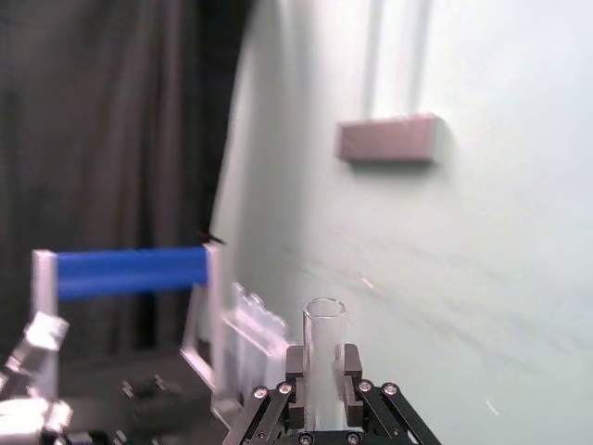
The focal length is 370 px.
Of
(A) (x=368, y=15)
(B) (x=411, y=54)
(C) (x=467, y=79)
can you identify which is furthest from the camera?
(A) (x=368, y=15)

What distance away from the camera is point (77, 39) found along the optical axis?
1.122m

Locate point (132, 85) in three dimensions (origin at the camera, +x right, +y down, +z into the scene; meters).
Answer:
(-0.528, -0.449, 1.139)

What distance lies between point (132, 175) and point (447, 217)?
0.942m

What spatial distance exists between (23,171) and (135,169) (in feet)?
1.084

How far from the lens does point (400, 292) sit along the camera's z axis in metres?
0.855

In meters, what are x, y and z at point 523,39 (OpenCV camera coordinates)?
(0.401, -0.338, 0.647)

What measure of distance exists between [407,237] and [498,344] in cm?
29.2

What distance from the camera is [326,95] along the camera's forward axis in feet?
3.808

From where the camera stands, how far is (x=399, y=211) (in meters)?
0.874

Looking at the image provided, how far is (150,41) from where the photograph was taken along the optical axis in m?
1.129

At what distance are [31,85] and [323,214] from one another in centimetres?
97.0

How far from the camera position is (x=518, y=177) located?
0.642 meters

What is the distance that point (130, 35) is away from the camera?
1.140 meters

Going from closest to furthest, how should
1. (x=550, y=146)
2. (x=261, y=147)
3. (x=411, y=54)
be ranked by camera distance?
1. (x=550, y=146)
2. (x=411, y=54)
3. (x=261, y=147)

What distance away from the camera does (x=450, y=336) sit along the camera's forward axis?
736 mm

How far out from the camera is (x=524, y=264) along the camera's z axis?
625 millimetres

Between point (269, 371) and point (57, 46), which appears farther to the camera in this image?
point (57, 46)

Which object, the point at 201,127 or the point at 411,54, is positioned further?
the point at 201,127

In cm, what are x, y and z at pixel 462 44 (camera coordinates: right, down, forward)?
(33.7, -38.2, 74.8)

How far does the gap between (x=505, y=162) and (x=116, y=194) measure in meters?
1.069

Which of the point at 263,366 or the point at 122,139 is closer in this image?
the point at 263,366

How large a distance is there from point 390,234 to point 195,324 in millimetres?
578
